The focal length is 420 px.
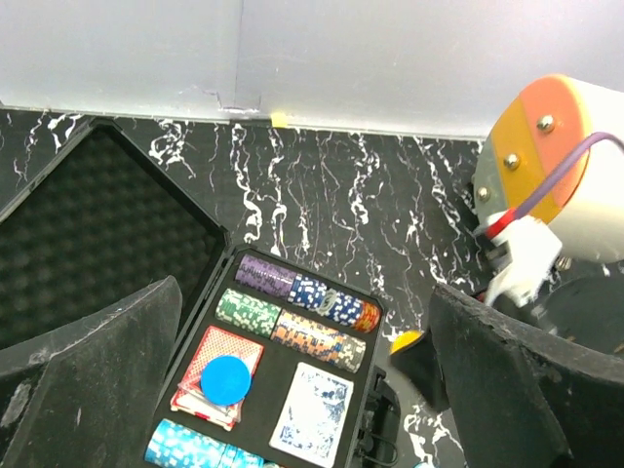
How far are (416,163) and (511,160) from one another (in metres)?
0.187

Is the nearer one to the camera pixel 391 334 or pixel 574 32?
pixel 391 334

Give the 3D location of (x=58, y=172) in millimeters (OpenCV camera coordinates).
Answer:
(-242, -59, 397)

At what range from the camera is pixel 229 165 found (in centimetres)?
66.9

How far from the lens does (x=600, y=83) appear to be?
0.788m

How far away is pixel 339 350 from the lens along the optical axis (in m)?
0.472

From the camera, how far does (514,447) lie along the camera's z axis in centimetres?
8.7

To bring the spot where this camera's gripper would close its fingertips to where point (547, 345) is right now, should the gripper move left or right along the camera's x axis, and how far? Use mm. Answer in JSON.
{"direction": "right", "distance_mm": 52}

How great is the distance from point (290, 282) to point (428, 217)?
30.4 cm

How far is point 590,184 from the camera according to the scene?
19.52 inches

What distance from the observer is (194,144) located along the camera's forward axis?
0.678 meters

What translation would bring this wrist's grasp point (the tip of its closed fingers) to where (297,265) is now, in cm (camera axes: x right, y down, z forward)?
(-1.4, 2.1, 38.5)

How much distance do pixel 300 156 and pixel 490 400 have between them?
25.20 inches

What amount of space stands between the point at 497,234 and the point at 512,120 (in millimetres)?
427

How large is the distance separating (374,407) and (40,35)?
26.21 inches

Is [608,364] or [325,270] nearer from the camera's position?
[608,364]

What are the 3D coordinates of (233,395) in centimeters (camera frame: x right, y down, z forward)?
(-7.8, 16.0, 41.3)

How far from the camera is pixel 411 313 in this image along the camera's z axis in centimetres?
59.4

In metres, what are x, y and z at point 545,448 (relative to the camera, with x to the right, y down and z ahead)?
(0.042, 0.038, 0.075)

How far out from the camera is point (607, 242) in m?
0.559

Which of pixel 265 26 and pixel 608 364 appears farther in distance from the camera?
pixel 265 26

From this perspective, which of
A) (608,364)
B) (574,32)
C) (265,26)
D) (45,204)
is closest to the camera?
(608,364)

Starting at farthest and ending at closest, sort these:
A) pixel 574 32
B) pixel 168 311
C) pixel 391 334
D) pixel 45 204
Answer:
pixel 574 32
pixel 391 334
pixel 45 204
pixel 168 311

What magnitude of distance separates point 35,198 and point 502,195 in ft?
1.947

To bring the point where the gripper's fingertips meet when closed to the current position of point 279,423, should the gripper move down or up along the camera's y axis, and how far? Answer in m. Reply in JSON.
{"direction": "down", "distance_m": 0.174}

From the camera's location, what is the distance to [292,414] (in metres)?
0.432

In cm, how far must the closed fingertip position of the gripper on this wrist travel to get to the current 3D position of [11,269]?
33.0
